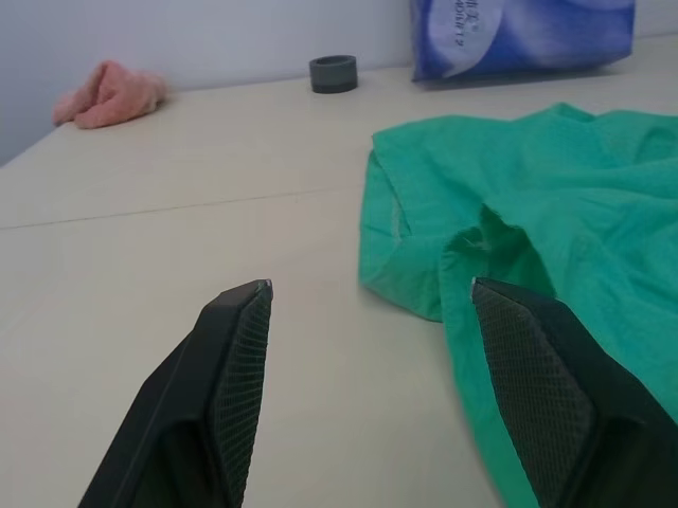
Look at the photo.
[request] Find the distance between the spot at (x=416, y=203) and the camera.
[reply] 11.0 in
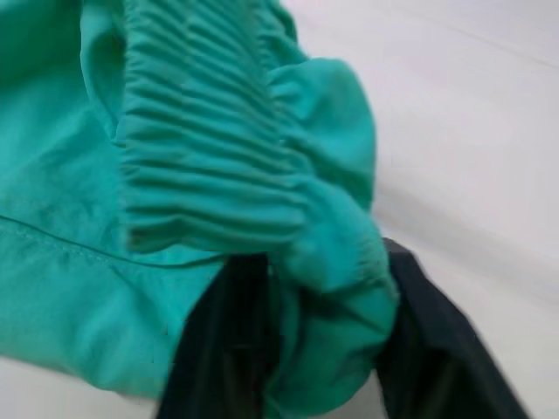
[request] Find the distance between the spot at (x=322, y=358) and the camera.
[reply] 2.7 in
